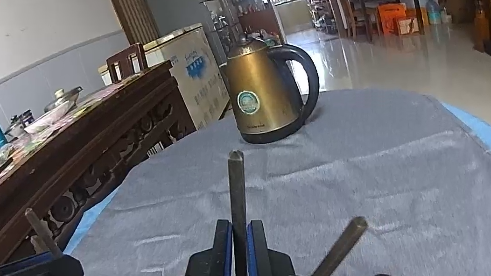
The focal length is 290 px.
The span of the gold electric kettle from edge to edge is 190mm.
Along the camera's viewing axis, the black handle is 546mm out.
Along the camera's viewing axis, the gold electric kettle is 578mm out.
